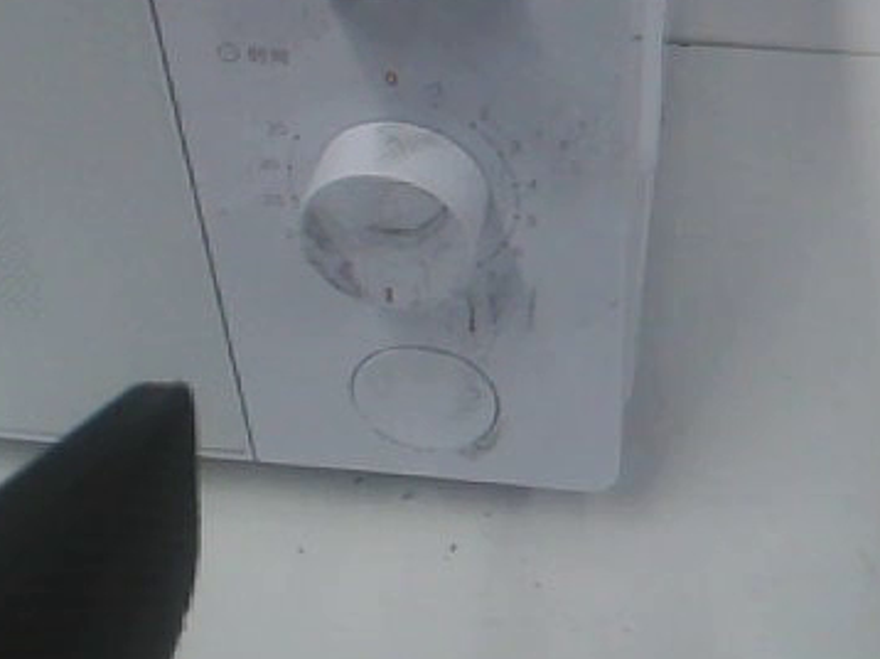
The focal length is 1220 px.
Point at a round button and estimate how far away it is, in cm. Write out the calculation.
Position in the image: (421, 397)
Edge pixels: (352, 398), (495, 398)
Size in the image = 495 - 352 = 143 px
Actual size ≈ 3.5 cm
Depth = focal length * actual size / size in the image = 1220 * 3.5 / 143 = 29.9 cm
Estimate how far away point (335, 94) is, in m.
0.244
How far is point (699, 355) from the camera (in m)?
0.370
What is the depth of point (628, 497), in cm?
32.7
